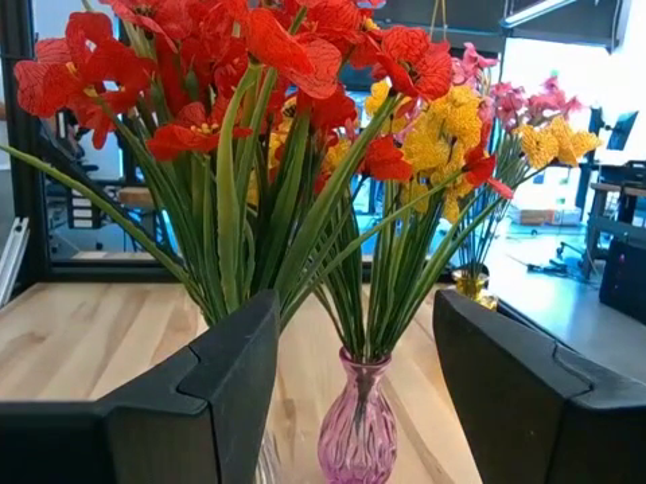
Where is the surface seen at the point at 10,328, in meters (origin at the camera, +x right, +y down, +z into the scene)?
(-0.398, 0.110, 0.554)

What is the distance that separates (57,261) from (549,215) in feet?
15.423

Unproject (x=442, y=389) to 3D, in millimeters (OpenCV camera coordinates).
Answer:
(130, 161, 477)

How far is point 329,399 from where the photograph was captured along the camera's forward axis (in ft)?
1.464

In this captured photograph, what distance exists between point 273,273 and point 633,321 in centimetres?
356.0

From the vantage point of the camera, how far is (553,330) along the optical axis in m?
2.787

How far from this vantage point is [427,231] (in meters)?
0.270

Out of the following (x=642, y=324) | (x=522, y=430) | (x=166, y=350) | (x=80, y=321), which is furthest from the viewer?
(x=642, y=324)

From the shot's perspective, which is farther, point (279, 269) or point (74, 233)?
point (74, 233)

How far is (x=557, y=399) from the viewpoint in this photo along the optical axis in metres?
0.062

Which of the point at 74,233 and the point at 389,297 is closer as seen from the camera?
the point at 389,297

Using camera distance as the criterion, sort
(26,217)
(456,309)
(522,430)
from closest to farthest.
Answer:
(522,430)
(456,309)
(26,217)

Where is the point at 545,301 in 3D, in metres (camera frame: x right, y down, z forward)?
(1.675, 0.449, 3.256)

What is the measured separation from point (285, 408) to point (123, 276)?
44.5cm

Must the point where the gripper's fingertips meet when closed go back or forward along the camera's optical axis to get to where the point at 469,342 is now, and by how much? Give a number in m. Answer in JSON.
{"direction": "back", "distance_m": 0.022}

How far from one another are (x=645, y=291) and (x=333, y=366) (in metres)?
3.299

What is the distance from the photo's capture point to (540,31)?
13.663ft

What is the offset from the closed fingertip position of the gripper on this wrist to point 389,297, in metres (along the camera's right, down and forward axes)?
(0.031, 0.018, 0.171)

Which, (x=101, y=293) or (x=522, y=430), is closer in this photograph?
(x=522, y=430)

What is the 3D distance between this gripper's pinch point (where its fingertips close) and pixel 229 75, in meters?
0.127

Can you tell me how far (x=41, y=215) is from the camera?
2.262ft

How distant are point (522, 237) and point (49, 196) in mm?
4660

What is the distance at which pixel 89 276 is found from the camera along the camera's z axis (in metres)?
0.731

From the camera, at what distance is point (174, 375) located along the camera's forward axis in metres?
0.064

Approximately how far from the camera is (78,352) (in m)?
0.506

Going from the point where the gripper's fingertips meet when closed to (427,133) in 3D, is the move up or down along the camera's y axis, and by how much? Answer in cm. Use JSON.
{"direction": "up", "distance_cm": 7.8}
